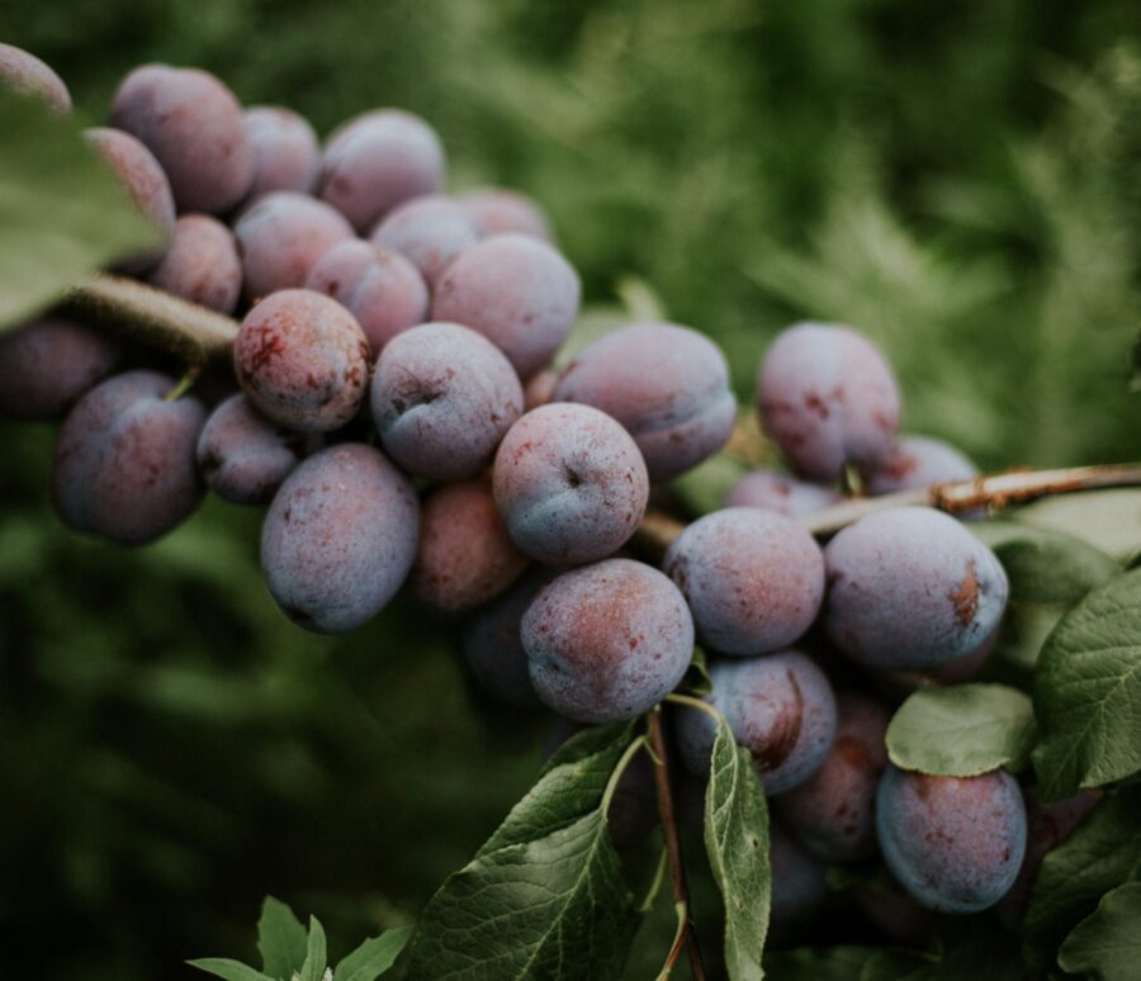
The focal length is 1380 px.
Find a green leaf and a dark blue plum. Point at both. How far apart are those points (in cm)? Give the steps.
Green leaf: pixel (962, 730), depth ≈ 30.7 cm
Dark blue plum: pixel (340, 539), depth ≈ 29.4 cm
Offset across the image ≈ 14.3 cm
Depth offset = 30.7 − 29.4 = 1.3 cm
Total distance = √(offset across the image² + depth offset²) = √(14.3² + 1.3²) = 14.4 cm
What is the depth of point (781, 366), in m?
0.36
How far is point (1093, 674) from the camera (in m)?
0.29
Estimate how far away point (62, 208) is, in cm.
22.4
